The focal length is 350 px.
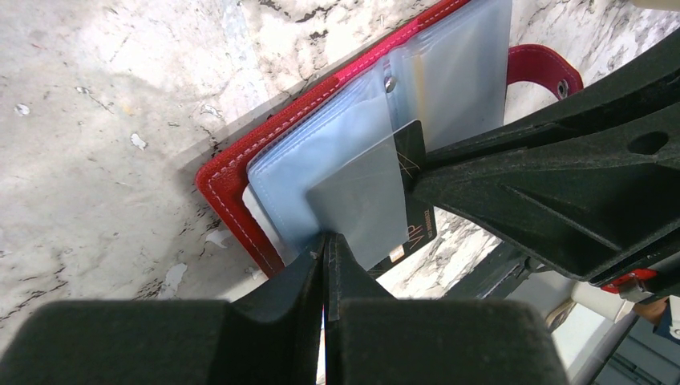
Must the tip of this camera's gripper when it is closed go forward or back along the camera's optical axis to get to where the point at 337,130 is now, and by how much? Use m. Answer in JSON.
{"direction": "back", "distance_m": 0.027}

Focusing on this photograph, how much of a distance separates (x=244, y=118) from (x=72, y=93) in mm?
44

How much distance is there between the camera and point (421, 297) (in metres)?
0.26

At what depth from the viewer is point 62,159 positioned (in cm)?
8.5

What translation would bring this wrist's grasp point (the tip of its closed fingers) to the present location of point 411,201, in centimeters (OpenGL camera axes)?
(4.0, 1.6, -1.8)

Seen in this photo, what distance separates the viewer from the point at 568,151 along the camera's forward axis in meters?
0.12

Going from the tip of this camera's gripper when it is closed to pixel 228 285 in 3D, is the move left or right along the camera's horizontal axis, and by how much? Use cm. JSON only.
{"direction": "left", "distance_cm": 3.8}

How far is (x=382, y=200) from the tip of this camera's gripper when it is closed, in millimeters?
30

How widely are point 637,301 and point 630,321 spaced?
103.50 inches

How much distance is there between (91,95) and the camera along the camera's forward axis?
0.271ft

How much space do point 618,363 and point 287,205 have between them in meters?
2.72

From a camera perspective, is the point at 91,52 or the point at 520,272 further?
the point at 520,272

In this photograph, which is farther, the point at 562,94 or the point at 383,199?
the point at 562,94

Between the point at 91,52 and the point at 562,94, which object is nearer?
the point at 91,52

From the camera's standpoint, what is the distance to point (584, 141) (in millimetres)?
118

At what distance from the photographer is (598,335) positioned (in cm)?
213.2

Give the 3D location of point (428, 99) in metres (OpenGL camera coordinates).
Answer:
(0.035, 0.041, -0.144)

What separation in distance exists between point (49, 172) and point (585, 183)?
0.17 meters

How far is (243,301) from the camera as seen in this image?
7.9 cm

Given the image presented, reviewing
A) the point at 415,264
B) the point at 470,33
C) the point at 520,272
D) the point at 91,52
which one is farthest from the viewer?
the point at 520,272

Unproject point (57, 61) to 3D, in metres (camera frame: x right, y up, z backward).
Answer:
(-0.063, 0.030, -0.076)

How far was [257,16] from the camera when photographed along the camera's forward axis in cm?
9.8

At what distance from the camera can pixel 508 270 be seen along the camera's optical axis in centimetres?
36.8

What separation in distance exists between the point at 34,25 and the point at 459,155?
0.14m

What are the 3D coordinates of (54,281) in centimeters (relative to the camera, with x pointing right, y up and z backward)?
(-8.1, -2.4, -9.7)

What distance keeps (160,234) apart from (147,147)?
29mm

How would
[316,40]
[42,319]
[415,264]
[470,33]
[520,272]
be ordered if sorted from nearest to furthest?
[42,319], [316,40], [470,33], [415,264], [520,272]
